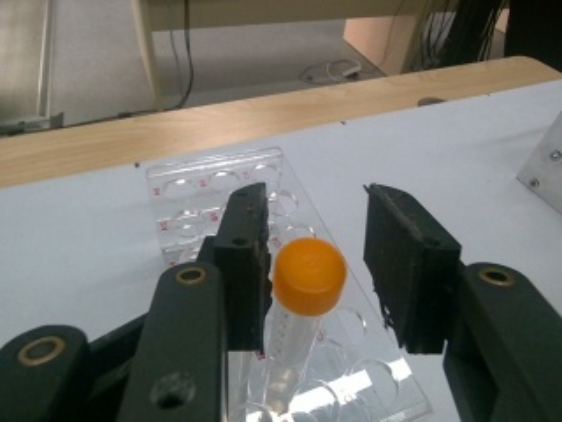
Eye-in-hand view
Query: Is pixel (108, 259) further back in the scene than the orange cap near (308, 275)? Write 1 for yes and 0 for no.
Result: 1
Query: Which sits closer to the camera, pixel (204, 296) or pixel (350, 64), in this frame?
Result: Pixel (204, 296)
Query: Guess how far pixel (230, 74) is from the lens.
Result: 1.85 meters
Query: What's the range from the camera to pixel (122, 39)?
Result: 2.03 meters
